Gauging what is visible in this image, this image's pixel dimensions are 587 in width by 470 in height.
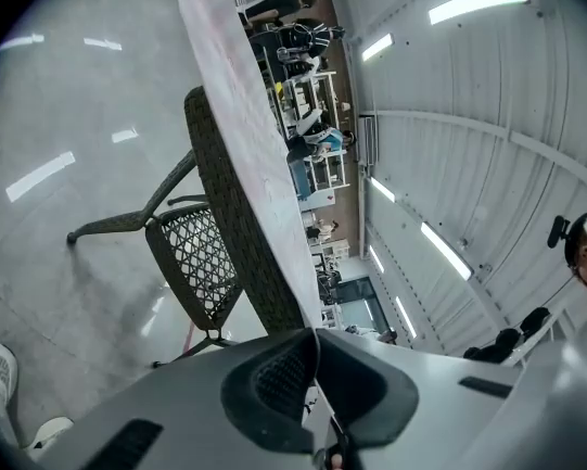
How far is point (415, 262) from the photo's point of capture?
348.4 cm

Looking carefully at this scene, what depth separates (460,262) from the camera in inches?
62.19

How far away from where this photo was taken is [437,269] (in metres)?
2.573

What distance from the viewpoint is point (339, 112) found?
3493 mm

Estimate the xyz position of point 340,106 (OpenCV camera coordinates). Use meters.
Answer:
(1.054, -3.169, 3.417)

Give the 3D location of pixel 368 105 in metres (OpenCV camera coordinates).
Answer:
(1.848, -3.448, 3.482)

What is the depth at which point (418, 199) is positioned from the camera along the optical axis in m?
2.976

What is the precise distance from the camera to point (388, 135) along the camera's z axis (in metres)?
3.515

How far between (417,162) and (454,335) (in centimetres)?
363.4

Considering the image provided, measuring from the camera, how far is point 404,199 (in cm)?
355.4

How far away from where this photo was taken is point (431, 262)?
2779mm

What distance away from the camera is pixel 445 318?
228.4 centimetres

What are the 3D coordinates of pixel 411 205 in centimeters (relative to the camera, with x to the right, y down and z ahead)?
(276.6, -75.4, 330.1)
